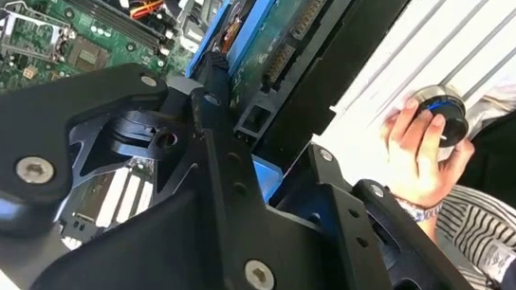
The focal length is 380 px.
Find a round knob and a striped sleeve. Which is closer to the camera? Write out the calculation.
Round knob: at (444, 111), depth: about 44.5 cm
Striped sleeve: at (480, 229), depth: about 69.7 cm
Comparison: 44.5 < 69.7
Closer to the camera: round knob
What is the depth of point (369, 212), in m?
0.110
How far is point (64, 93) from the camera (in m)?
0.087
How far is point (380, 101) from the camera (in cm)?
48.4
